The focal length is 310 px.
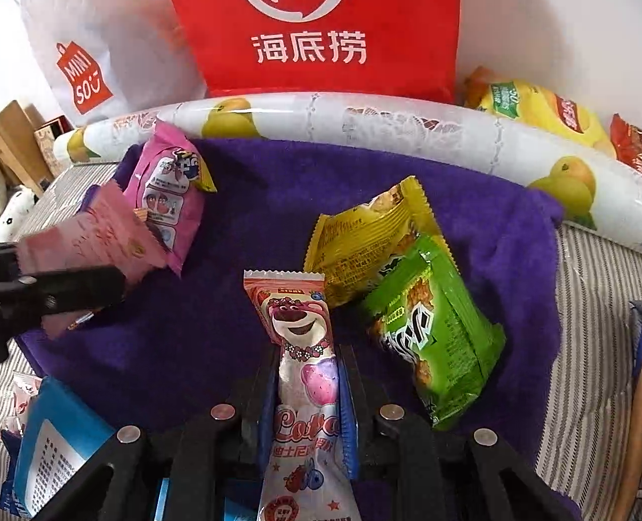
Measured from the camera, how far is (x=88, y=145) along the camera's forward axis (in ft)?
0.880

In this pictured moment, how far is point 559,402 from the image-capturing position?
0.410ft

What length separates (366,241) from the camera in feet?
0.447

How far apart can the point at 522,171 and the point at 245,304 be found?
0.629ft

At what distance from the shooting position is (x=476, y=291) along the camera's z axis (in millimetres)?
159

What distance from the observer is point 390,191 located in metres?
0.127

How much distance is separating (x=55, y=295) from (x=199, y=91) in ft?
0.896

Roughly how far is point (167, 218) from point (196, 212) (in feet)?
0.070

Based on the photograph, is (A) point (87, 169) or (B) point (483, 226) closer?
(B) point (483, 226)

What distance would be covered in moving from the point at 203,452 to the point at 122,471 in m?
0.021

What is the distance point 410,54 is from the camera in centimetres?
17.4

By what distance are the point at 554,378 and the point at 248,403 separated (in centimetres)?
17.1

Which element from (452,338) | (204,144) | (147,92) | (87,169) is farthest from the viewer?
(87,169)

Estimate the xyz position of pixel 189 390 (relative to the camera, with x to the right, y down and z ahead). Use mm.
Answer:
(-73, 72, 150)

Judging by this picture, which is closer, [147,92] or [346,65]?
[346,65]

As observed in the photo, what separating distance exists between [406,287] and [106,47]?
0.325 m

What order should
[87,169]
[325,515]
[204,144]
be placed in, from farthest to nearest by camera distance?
[87,169]
[204,144]
[325,515]

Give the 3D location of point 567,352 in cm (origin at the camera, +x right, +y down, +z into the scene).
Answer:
(15.4, 5.4, 14.0)

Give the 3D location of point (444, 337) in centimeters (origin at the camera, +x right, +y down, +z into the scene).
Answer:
(4.6, 2.8, 10.5)

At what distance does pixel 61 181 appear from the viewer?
0.320m

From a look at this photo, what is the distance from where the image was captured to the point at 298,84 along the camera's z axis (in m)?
0.226

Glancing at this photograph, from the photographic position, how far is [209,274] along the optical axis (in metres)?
0.192
